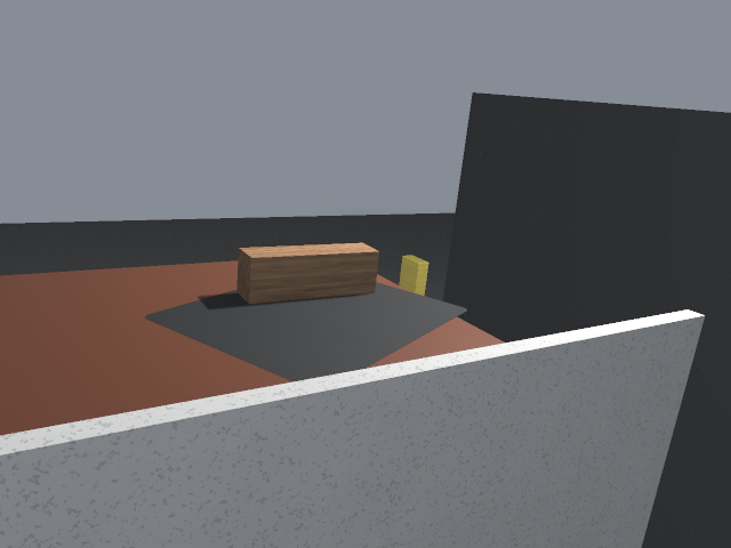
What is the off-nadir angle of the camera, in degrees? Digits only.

74

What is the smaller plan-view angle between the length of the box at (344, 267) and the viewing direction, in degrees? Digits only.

58

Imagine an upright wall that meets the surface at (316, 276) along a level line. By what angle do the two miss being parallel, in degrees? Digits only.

0

